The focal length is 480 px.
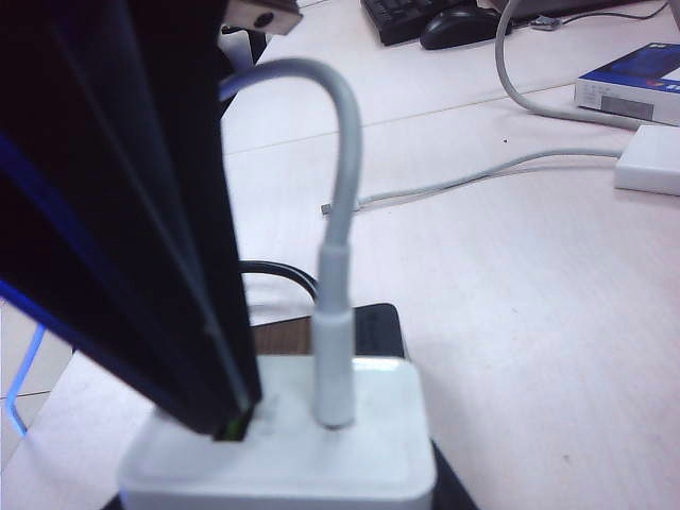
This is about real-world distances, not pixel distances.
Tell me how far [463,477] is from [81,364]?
214mm

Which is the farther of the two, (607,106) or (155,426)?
(607,106)

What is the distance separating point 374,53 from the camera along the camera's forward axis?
2.187 feet

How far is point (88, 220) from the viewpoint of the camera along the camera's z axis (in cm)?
5.8

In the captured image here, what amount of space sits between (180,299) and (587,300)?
209 mm

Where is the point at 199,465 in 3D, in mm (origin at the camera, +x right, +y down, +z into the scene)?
(-21, 31, 70)

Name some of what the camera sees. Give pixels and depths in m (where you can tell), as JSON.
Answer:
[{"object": "cable", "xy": [338, 267]}, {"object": "charger", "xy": [319, 457], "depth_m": 0.070}]

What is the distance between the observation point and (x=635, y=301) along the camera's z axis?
21.7 centimetres

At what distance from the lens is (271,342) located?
0.198 meters

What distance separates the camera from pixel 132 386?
0.073 metres

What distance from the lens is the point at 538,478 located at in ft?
0.544

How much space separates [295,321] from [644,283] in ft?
0.528

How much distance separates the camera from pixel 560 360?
0.202m

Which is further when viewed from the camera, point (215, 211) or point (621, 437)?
point (621, 437)

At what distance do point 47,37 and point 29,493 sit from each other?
225mm

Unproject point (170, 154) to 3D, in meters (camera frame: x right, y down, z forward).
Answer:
(-0.025, -0.014, 0.069)

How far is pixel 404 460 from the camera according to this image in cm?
7.0

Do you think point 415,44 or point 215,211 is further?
point 415,44
